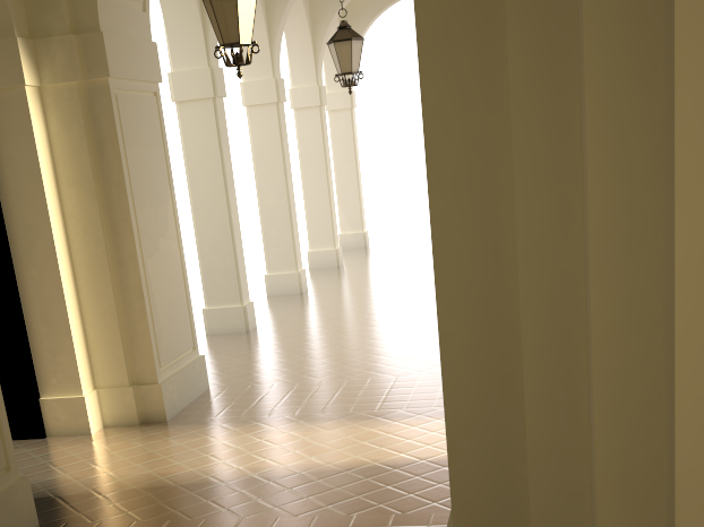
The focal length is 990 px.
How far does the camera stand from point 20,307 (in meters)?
10.5

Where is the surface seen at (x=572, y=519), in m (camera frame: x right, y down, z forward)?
(1.04, 1.19, 4.56)

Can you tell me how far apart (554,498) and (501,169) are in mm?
1792

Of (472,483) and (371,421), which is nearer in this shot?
(472,483)

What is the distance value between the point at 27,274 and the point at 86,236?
0.72 metres

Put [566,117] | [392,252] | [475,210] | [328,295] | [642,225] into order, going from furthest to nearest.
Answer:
[392,252] > [328,295] > [475,210] > [566,117] > [642,225]

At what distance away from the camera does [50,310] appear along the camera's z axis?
10.5m

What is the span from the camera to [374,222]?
3581 centimetres

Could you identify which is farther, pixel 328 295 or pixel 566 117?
pixel 328 295

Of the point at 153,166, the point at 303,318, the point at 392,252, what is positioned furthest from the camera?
the point at 392,252

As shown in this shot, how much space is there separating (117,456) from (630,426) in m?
6.92

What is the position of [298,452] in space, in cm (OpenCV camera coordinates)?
(-50, 175, 910)

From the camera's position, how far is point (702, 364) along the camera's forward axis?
3.28m

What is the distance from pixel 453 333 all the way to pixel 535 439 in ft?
3.75

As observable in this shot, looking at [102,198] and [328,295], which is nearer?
[102,198]

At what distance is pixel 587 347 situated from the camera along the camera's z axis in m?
4.08

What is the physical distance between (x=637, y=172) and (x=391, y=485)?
4872 mm

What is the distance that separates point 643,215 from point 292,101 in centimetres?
1997

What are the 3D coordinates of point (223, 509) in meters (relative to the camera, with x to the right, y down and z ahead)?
(-1.03, 1.95, 7.75)

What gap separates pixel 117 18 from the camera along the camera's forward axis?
1082 centimetres

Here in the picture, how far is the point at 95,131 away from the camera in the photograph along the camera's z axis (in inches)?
415

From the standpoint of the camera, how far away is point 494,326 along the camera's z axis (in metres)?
5.52

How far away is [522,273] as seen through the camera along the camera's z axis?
14.6 ft
